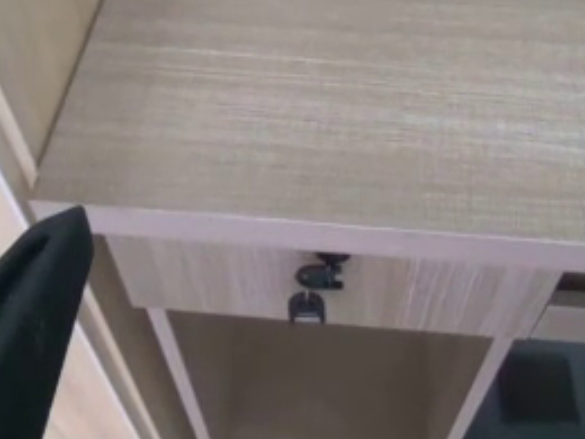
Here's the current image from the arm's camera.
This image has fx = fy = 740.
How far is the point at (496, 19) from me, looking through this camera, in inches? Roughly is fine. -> Maybe 20 inches.
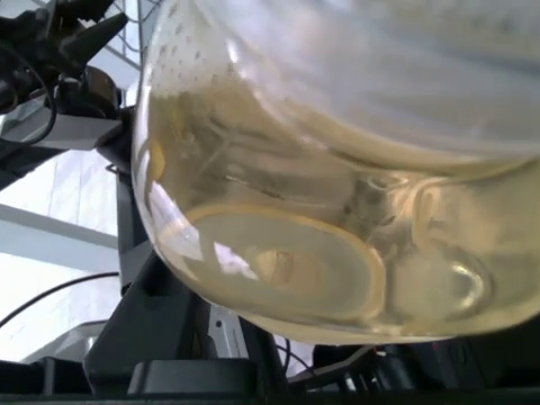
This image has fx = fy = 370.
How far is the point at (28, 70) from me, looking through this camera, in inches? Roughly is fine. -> Maybe 15 inches.
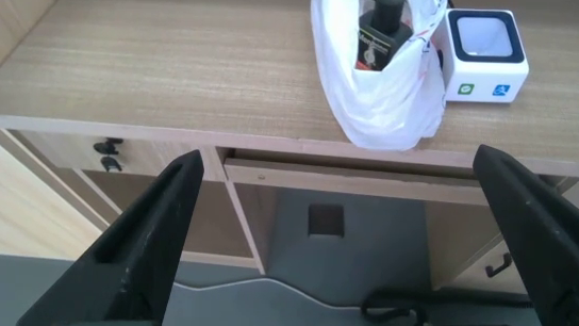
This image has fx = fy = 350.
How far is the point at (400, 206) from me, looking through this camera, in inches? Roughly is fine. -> Maybe 45 inches.
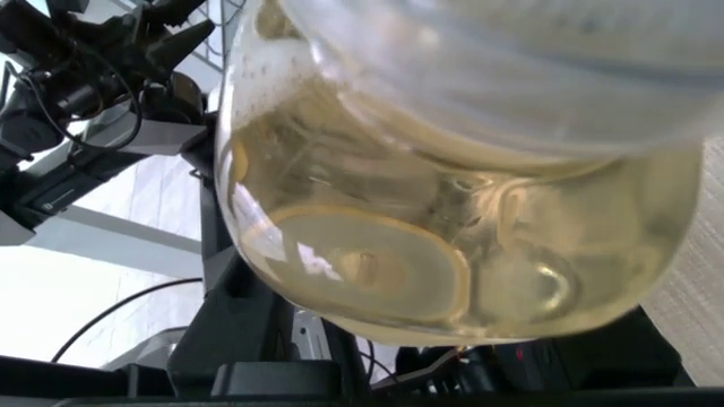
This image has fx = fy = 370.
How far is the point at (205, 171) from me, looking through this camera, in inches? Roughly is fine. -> Maybe 20 inches.
